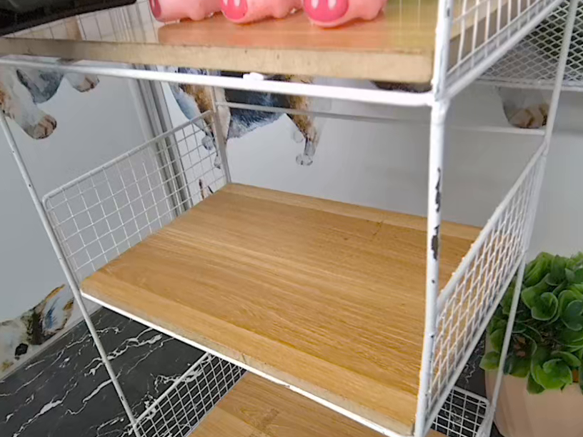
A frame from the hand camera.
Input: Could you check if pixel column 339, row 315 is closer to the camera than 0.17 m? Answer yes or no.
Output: No
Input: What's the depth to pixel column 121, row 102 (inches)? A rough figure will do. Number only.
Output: 33
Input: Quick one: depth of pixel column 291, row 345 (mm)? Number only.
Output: 290
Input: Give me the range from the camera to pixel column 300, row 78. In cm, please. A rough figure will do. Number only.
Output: 19
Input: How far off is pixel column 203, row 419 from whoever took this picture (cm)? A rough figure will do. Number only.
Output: 55
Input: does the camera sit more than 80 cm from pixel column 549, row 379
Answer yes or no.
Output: No
